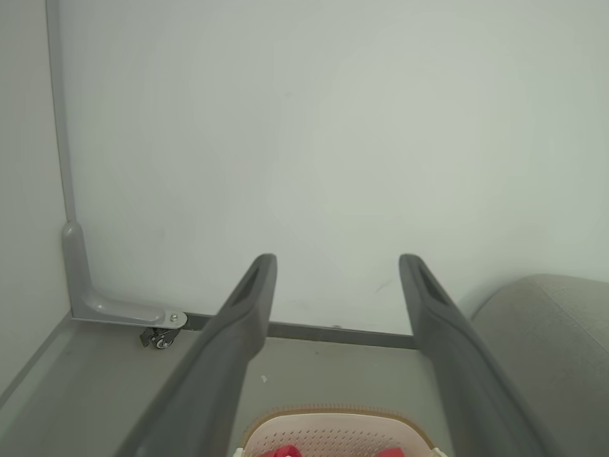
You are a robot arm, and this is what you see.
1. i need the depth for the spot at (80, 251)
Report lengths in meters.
0.579
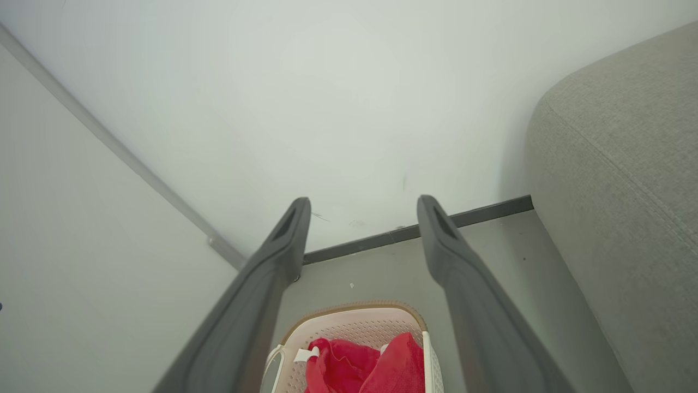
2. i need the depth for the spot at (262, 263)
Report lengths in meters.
0.081
